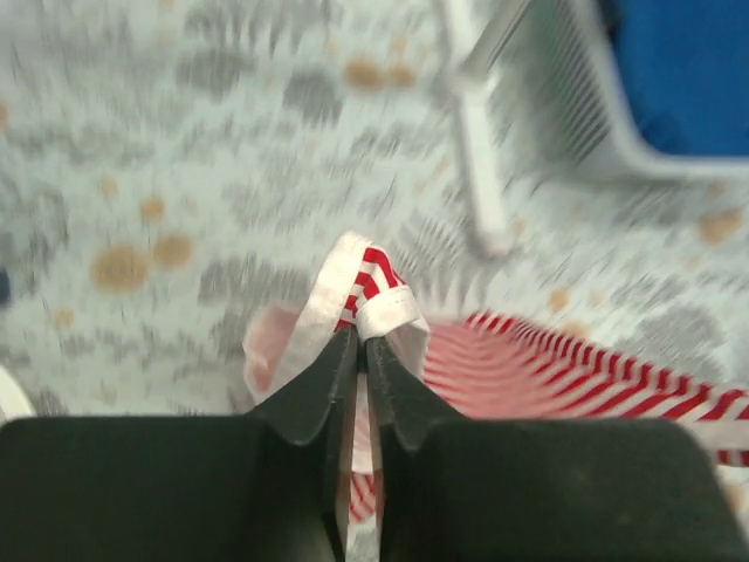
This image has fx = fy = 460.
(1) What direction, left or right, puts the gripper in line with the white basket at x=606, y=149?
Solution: Right, that's it.
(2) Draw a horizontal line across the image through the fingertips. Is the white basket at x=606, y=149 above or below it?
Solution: The white basket at x=606, y=149 appears above the fingertips in the image.
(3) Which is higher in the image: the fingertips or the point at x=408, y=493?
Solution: In the image, the fingertips appear higher than the point at x=408, y=493.
